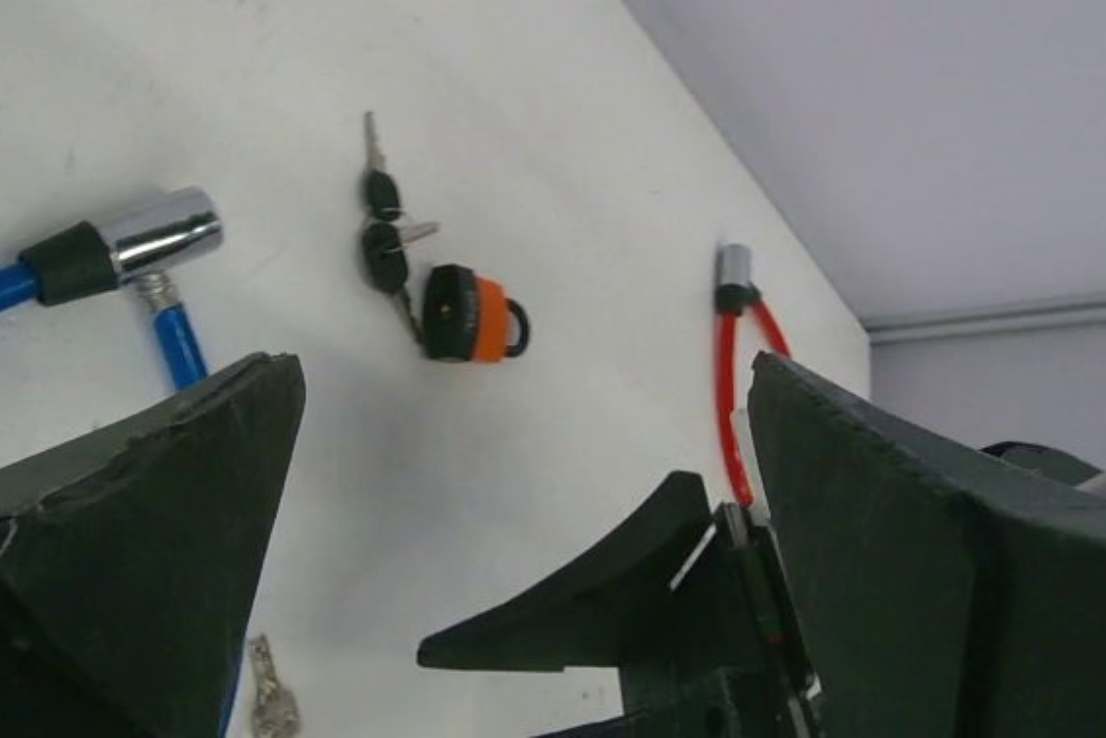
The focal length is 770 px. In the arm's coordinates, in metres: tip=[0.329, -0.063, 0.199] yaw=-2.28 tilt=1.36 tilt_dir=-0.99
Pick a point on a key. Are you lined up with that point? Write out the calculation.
Key: pixel (273, 693)
Where the gripper would land if lowered straight down: (106, 437)
Gap right in the image ≈ 0.077 m
Gap up in the image ≈ -0.085 m
Image right, in the arm's axes = (cos(yaw), sin(yaw)) = (cos(-2.28), sin(-2.28)) = (-0.651, -0.759)
Image up, in the arm's axes = (-sin(yaw), cos(yaw)) = (0.759, -0.651)
Move = gap right × image right + gap up × image up = 0.077 × (-0.651, -0.759) + (-0.085) × (0.759, -0.651) = (-0.115, -0.003) m
New position = tip + move = (0.329, -0.063) + (-0.115, -0.003) = (0.214, -0.066) m
Distance to move = √((-0.115)² + (-0.003)²) = 0.115 m
Lined up (within 0.02 m)? 0.115 ≥ 0.02, so no
